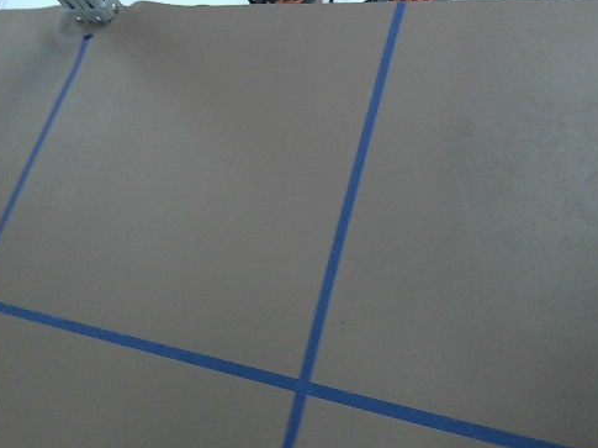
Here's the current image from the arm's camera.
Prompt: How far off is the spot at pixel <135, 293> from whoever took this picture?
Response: 549 mm.

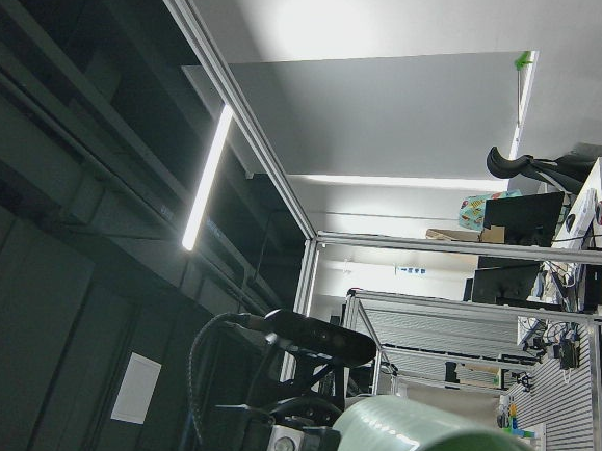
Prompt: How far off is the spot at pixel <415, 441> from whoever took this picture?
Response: 165 mm.

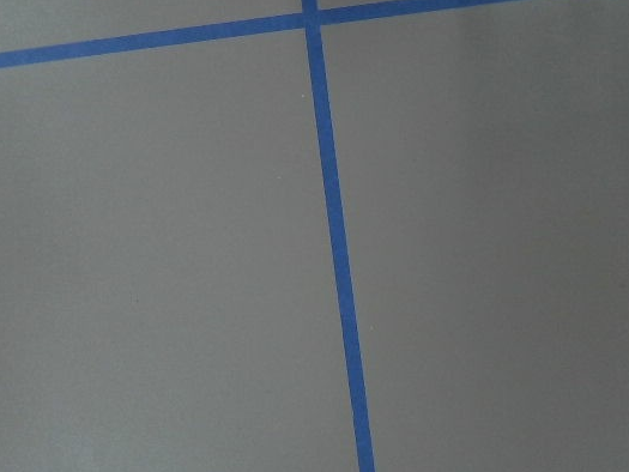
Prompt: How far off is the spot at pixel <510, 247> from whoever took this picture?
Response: 361 mm.

